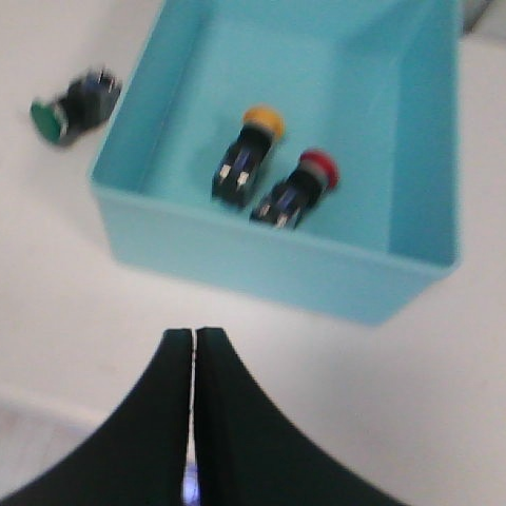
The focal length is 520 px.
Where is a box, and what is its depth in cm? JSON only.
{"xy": [357, 74], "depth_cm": 53.9}
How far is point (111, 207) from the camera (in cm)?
33.9
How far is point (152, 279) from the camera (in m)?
0.412
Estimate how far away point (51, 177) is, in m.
0.457
